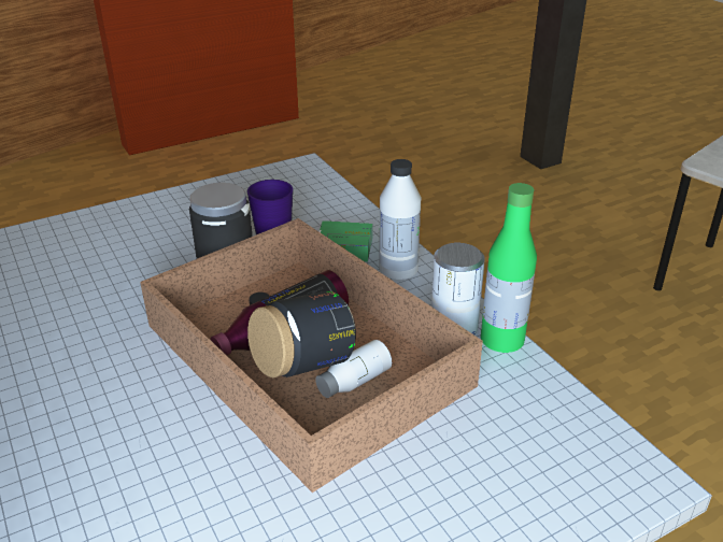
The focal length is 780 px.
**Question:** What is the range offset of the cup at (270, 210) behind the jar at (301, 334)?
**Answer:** 28.7 centimeters.

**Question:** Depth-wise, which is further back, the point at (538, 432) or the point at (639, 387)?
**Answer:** The point at (639, 387).

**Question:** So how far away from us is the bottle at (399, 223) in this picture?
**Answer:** 111.6 centimeters.

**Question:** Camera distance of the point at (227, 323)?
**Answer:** 108.2 centimeters.

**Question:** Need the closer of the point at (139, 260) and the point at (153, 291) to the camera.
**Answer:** The point at (153, 291).

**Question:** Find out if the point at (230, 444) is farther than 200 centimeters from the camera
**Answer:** No.

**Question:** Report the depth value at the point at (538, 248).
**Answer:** 278.8 centimeters.

